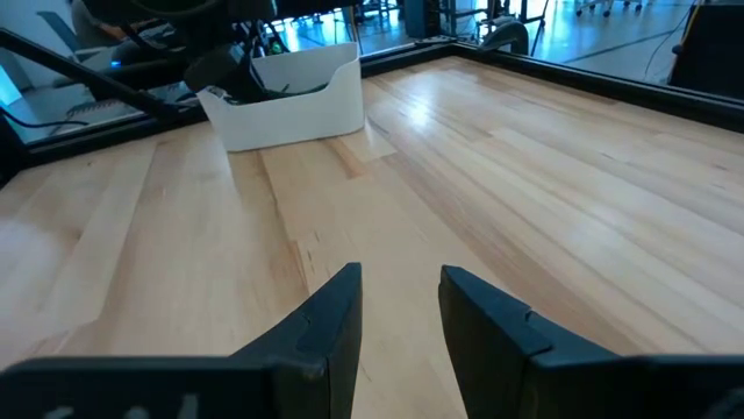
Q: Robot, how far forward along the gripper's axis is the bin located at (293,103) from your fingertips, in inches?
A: Along the tool axis, the bin located at (293,103) sits beyond the tool tip by 13.6 inches.
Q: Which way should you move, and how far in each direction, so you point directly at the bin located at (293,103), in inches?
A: The horizontal and vertical correction to target the bin located at (293,103) is 3.8 inches left and 0.9 inches up.
